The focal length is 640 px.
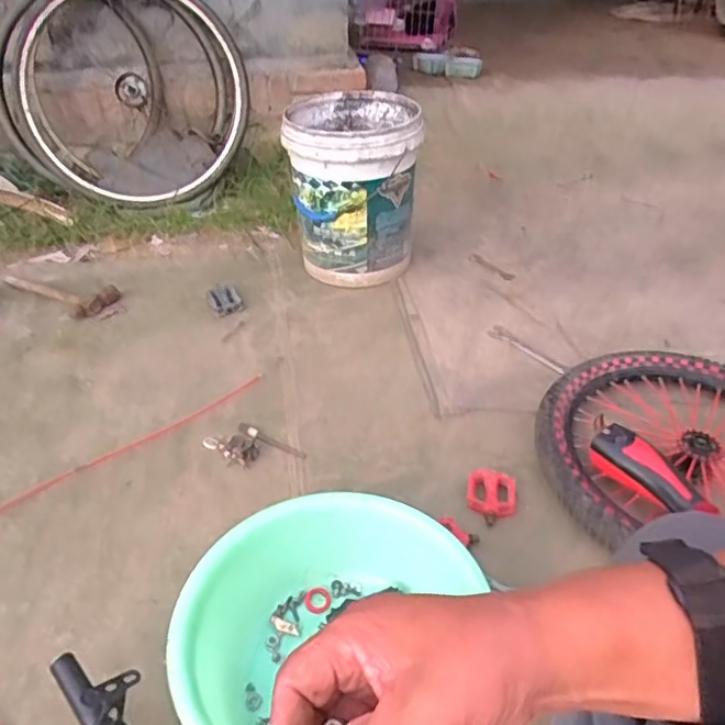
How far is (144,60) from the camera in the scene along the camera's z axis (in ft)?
6.245

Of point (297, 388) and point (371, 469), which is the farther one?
point (297, 388)

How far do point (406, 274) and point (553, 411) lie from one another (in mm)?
611

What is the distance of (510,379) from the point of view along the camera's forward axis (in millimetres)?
1240

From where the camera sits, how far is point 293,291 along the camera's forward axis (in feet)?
4.856

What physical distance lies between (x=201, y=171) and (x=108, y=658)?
57.55 inches

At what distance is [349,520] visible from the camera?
2.747 feet

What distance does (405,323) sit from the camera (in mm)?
1418

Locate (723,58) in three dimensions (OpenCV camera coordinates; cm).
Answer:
(128.5, -108.2, 228.0)

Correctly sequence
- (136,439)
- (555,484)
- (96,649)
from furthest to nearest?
(136,439)
(555,484)
(96,649)

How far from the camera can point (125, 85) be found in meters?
1.736

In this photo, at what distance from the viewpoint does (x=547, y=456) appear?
100.8cm

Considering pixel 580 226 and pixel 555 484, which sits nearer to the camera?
pixel 555 484

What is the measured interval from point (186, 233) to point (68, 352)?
1.810ft

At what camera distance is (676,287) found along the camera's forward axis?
1.453 metres

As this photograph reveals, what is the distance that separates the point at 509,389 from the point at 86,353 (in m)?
0.851

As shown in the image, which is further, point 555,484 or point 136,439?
point 136,439

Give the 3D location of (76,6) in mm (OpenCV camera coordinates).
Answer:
(-788, -981, 1762)

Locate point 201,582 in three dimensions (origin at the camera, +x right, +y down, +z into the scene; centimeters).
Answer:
(-19.3, 26.4, 76.8)

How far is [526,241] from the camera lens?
169.2 cm

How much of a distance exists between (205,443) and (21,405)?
381 millimetres

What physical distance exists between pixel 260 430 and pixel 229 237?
0.764m

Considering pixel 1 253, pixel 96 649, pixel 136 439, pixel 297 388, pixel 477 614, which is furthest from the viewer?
pixel 1 253
